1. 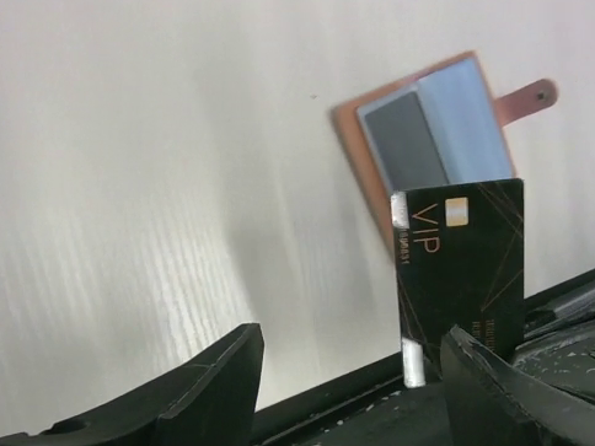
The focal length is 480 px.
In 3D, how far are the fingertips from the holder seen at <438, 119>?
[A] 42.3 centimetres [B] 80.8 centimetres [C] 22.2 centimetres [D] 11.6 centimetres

C

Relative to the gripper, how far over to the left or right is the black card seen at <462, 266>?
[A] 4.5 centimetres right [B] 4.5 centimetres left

A

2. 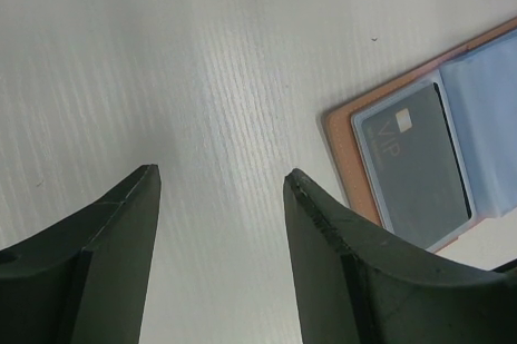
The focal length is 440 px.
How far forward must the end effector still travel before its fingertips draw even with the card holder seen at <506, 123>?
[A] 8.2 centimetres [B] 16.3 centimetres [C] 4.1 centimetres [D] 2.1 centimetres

A

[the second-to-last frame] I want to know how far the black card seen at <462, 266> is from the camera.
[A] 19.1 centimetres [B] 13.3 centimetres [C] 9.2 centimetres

A

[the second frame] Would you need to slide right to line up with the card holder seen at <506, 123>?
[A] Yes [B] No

A

